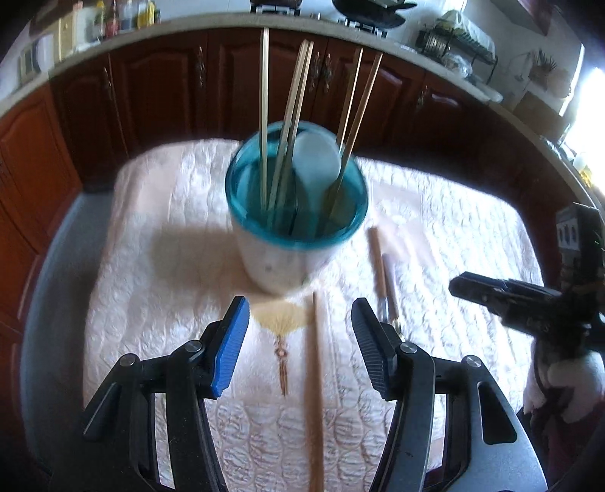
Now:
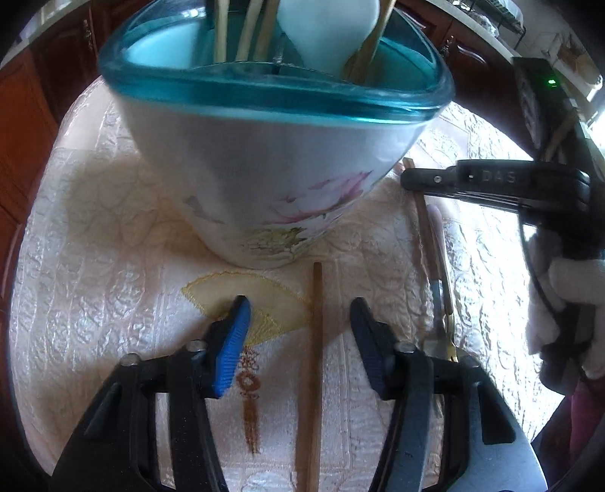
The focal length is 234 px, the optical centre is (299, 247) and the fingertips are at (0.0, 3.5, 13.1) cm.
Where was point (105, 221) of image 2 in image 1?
[186, 267]
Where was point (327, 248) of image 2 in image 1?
[320, 283]
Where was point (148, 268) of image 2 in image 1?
[221, 296]
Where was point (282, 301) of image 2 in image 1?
[297, 312]
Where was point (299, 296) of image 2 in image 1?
[305, 309]
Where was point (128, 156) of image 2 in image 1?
[196, 224]
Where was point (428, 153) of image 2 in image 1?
[387, 217]
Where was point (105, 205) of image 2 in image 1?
[185, 257]
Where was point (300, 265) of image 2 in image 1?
[306, 293]
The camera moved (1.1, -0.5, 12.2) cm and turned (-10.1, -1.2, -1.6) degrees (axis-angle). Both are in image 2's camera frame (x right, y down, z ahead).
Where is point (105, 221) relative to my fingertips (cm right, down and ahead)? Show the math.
Match in image 1: (186, 267)
Lens distortion: too large to triangulate
Estimated depth ≈ 11.6 cm
Right of the camera ≈ -13.1 cm
Down from the camera ≈ -1.8 cm
Offset = (right, down, depth) - fingertips = (-13.1, -1.8, 11.6) - (0.0, 3.5, 13.1) = (-13.1, -5.3, -1.5) cm
Between the fingers? no
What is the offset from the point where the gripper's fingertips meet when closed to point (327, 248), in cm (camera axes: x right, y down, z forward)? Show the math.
Match in image 1: (320, 283)
Lens distortion: small
With the camera's turn undone = (320, 283) rotated by (10.1, 1.2, 1.6) degrees = (324, 242)
Shift in y = 242 - 248 = -6 px, too small to triangulate
Estimated depth ≈ 14.4 cm
Right of the camera = (x - centre x) · depth / focal length = (327 - 299) · 14.4 / 234 = 1.7 cm
Down from the camera = (y - centre y) · depth / focal length = (248 - 247) · 14.4 / 234 = 0.1 cm
Offset = (right, down, depth) - fingertips = (1.7, 0.1, 14.4) - (0.0, 3.5, 13.1) = (1.7, -3.4, 1.3) cm
Between the fingers? no
